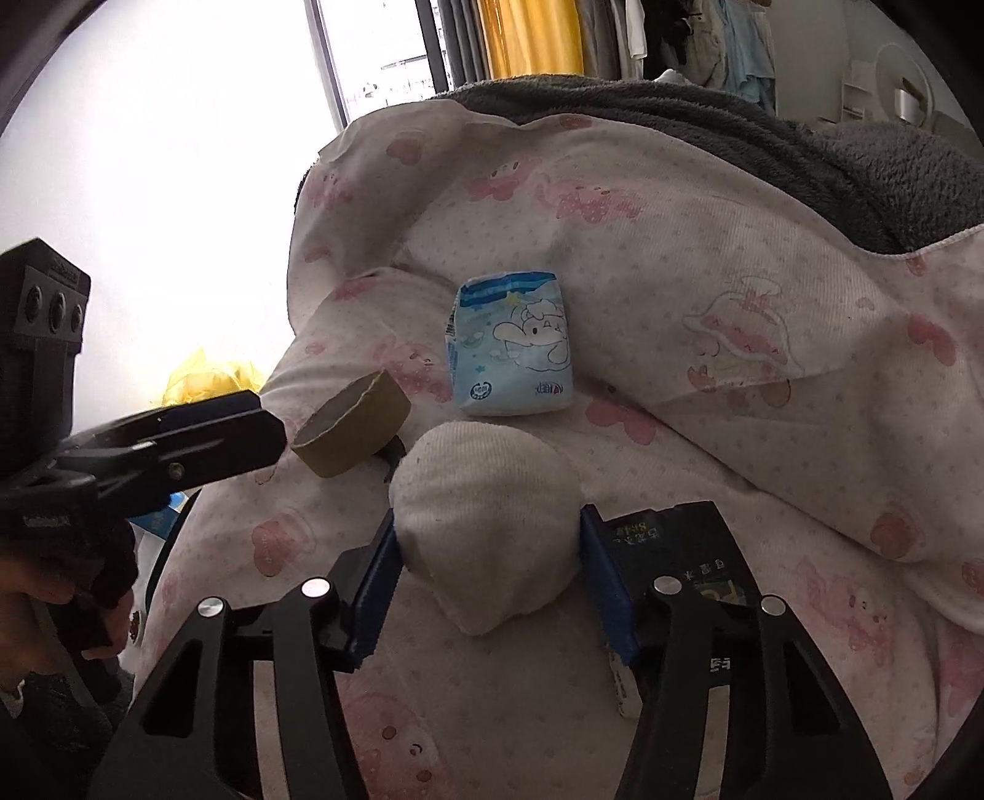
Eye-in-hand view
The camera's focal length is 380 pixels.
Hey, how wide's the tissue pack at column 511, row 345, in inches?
Roughly 2.4 in.
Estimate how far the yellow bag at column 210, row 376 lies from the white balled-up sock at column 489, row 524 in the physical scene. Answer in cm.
Roughly 105.5 cm.
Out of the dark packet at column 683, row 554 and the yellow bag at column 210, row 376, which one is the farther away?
The yellow bag.
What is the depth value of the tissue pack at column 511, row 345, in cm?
Roughly 18.6 cm.
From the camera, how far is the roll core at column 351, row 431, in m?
Roughly 0.149 m.
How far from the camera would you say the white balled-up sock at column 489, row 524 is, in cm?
Roughly 9.9 cm.
